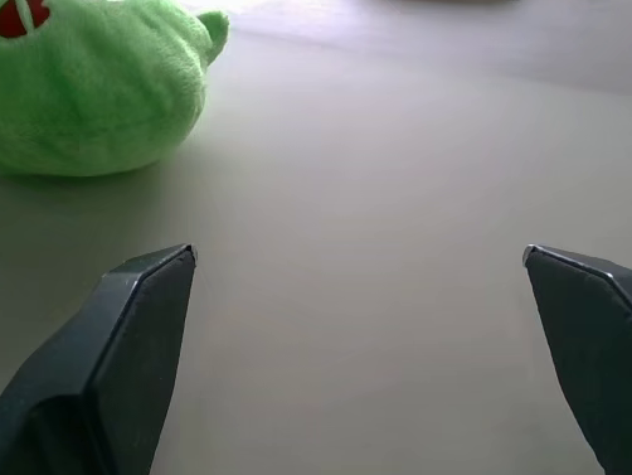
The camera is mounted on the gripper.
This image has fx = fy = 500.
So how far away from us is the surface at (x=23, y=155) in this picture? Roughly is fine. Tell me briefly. Depth: 15 cm.
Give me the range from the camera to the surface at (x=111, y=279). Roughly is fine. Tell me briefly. Estimated at 8 cm.
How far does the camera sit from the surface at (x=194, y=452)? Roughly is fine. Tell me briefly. 10 cm.
